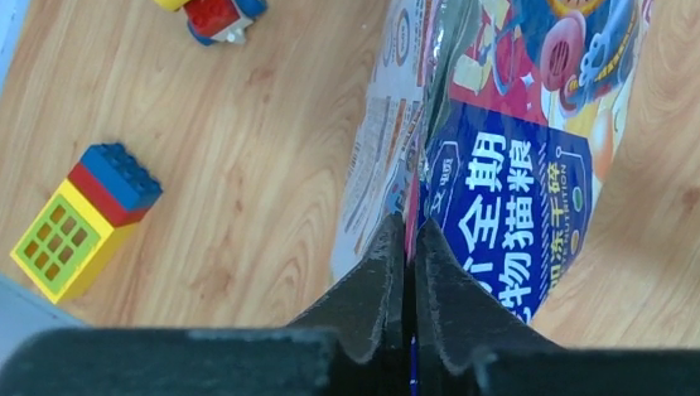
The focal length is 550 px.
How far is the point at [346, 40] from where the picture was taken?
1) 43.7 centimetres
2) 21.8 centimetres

1) 43.7 centimetres

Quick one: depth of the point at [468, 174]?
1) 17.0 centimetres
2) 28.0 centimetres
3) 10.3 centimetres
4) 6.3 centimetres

1) 17.0 centimetres

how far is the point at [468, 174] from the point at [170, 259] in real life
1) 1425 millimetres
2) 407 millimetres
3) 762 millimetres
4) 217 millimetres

2) 407 millimetres

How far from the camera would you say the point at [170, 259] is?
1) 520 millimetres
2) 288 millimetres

1) 520 millimetres

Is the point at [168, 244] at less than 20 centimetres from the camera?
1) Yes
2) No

2) No

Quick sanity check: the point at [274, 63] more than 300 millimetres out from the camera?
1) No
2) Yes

2) Yes

